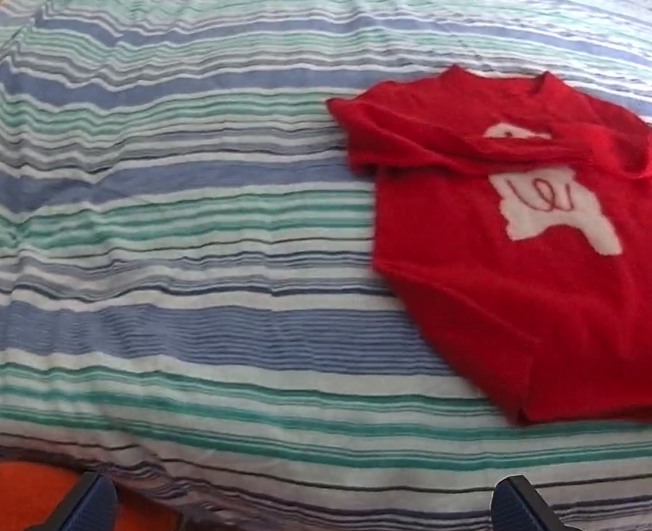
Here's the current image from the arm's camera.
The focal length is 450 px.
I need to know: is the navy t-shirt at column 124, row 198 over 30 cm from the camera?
This photo doesn't show any navy t-shirt.
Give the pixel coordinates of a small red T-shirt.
column 549, row 237
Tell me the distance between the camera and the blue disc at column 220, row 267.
This image doesn't seem to have a blue disc in it.
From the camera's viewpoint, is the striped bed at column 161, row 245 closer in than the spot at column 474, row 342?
No
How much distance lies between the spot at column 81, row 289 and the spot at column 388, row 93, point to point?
About 39.4 cm
